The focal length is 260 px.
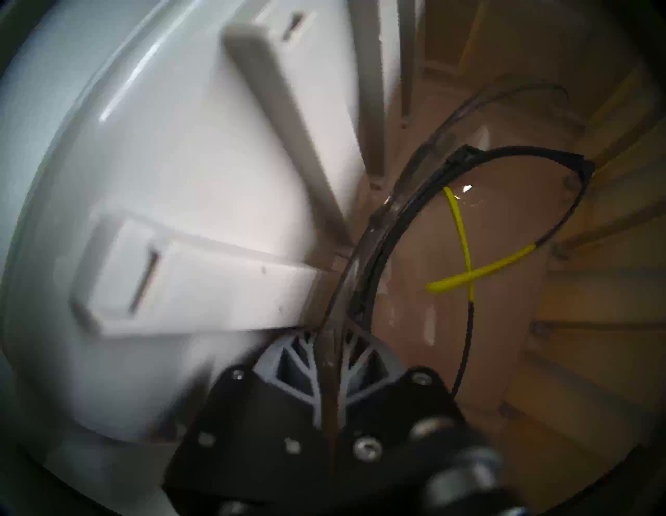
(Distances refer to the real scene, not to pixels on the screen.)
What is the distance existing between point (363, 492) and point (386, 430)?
1.8 centimetres

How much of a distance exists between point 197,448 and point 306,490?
0.089 ft

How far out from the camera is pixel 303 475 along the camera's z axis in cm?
4.5

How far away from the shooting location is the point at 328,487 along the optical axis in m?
0.042

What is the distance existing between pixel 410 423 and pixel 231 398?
48mm

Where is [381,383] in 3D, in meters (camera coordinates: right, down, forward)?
(0.016, 0.039, 0.076)

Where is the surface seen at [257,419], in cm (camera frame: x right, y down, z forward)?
(-1.8, 4.1, 5.9)

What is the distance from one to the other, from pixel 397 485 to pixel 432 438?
1.5cm

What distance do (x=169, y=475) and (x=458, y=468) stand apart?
0.198 ft

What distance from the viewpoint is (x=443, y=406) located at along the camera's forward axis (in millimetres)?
63

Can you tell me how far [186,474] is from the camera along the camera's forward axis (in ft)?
0.140

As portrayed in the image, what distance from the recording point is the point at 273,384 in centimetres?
7.4

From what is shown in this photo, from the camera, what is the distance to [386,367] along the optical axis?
8.3 centimetres

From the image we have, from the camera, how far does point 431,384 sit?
0.236ft

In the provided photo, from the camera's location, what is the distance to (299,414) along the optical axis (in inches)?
2.50

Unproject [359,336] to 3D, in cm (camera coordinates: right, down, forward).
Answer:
(1.3, 3.3, 10.3)

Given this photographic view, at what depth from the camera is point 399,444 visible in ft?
0.170

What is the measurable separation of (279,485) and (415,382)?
48mm
